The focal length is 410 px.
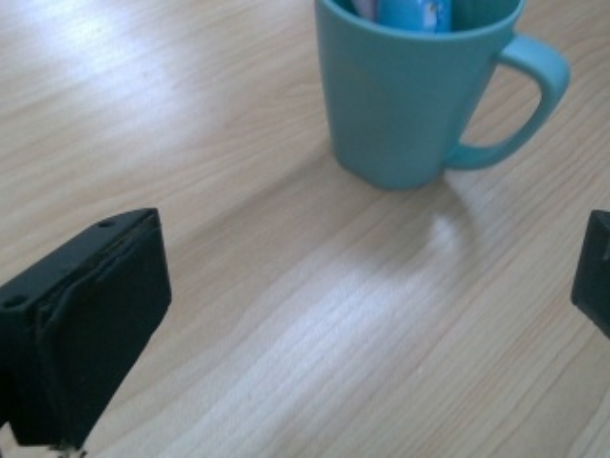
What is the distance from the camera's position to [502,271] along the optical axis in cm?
20.1

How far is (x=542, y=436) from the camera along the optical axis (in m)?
0.162

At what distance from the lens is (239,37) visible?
0.314 meters

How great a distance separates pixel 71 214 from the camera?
0.236 meters

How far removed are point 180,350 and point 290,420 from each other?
59 mm

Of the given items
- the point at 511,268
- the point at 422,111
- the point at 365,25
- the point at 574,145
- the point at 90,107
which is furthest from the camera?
the point at 90,107

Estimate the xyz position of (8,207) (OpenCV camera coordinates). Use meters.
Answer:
(-0.162, -0.012, 0.241)

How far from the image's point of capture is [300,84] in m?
0.283

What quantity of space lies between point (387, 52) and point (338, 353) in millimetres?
129

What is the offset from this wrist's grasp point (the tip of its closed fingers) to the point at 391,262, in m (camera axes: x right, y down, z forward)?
(0.023, 0.011, 0.097)

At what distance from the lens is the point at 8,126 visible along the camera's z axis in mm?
274

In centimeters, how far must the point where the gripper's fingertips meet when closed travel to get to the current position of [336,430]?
9.7

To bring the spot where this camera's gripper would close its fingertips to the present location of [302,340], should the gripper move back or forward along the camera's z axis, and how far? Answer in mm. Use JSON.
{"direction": "forward", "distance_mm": 79}

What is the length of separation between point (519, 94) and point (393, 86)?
0.510ft

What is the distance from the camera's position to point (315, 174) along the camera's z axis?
24.1 cm

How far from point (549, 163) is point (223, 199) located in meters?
0.195

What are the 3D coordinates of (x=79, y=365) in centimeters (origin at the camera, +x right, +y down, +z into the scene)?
(-3.5, 2.1, 6.7)

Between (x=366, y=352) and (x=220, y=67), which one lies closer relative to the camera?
(x=366, y=352)

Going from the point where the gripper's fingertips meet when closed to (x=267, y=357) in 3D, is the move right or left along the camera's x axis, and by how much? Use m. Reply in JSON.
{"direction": "left", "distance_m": 0.037}

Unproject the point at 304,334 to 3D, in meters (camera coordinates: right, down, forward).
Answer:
(0.000, 0.049, 0.192)

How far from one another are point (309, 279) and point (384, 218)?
54 mm

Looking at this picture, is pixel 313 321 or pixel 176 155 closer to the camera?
pixel 313 321

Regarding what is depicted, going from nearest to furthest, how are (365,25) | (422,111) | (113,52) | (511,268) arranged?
(365,25), (422,111), (511,268), (113,52)

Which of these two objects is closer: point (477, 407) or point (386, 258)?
point (477, 407)

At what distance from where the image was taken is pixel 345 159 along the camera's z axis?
230 millimetres

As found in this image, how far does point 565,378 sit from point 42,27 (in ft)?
1.353

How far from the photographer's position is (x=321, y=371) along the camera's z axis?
18.3 cm
